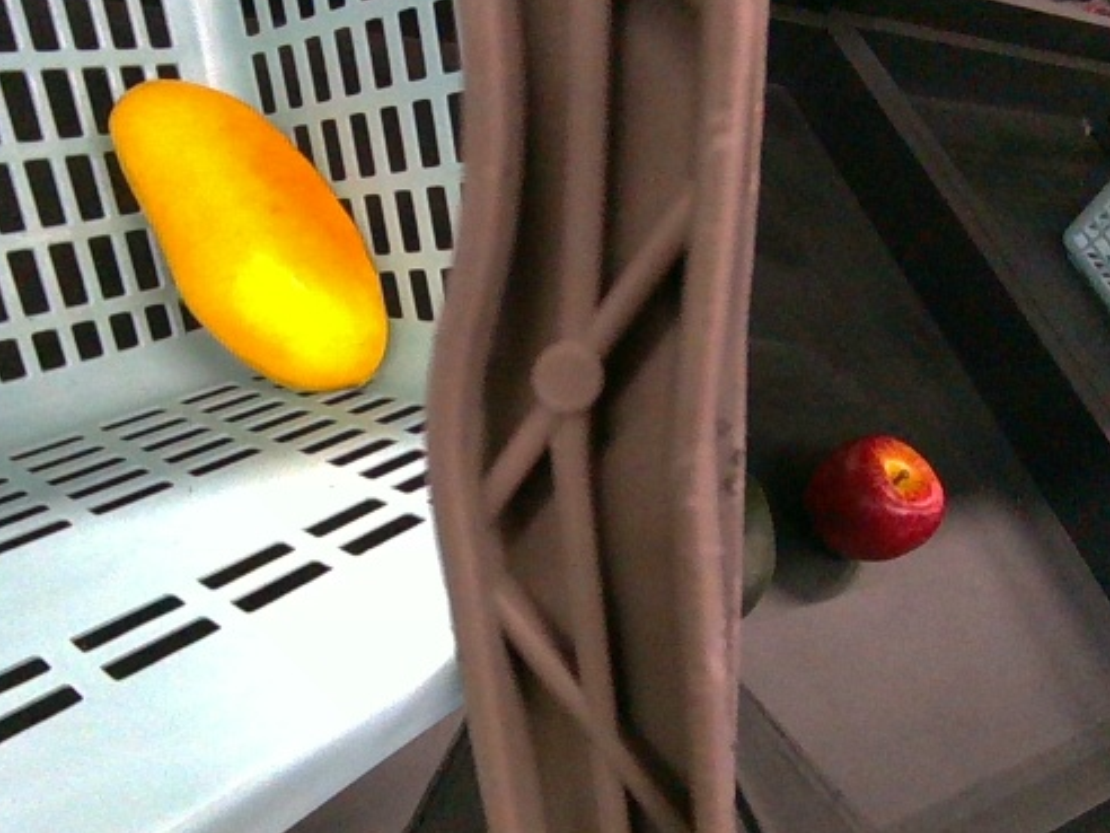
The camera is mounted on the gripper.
Wedging a spacer between the red apple located at <876, 495> and the bright yellow mango located at <269, 260>, should it be placed just right or left of the bright yellow mango located at <269, 260> in the image?
(A) left
(B) right
-> B
To push the bright yellow mango located at <269, 260> closer to the red apple located at <876, 495>, which way in the camera image should the gripper shove it, right or left?
(A) right
(B) left
-> A
